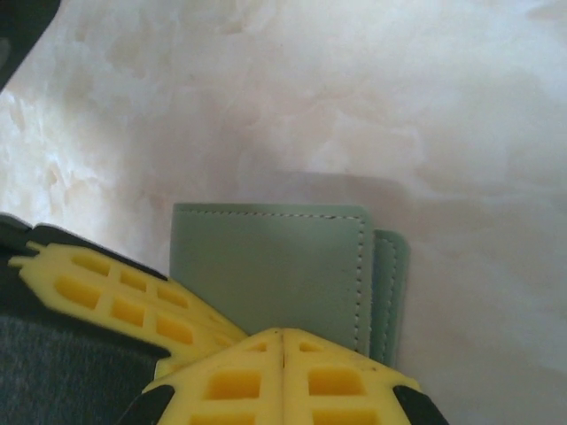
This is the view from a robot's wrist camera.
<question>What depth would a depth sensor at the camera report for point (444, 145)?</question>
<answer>8.8 centimeters</answer>
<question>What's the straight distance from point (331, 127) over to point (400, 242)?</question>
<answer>4.0 centimeters</answer>
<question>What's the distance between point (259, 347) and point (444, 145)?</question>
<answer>6.8 centimeters</answer>
